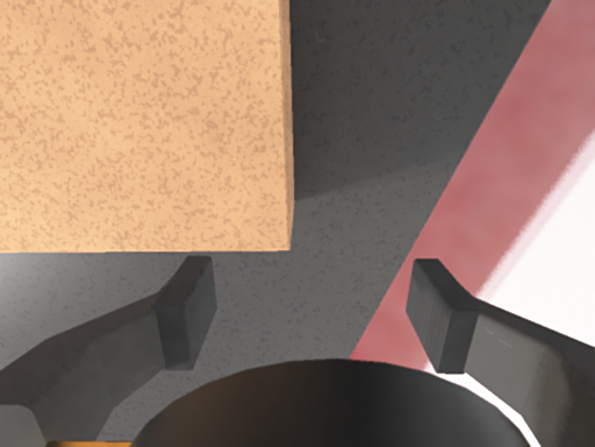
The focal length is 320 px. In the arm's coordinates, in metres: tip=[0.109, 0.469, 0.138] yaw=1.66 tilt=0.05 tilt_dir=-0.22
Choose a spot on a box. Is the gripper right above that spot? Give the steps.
Box: pixel (145, 126)
Going straight down, the gripper lands at: (309, 204)
Gap right in the image: about -0.060 m
Gap up in the image: about 0.051 m
Image right, in the arm's axes = (cos(yaw), sin(yaw)) = (cos(1.66), sin(1.66)) = (-0.089, 0.996)
Image up, in the arm's axes = (-sin(yaw), cos(yaw)) = (-0.996, -0.089)
Move = gap right * image right + gap up * image up = -0.060 * (-0.089, 0.996) + 0.051 * (-0.996, -0.089) = (-0.045, -0.064) m
Goal = tip + move = (0.109, 0.469) + (-0.045, -0.064) = (0.064, 0.405) m
Distance to move = sqrt((-0.045)^2 + (-0.064)^2) = 0.078 m
Lined up (within 0.02 m)? 0.078 >= 0.02, so no
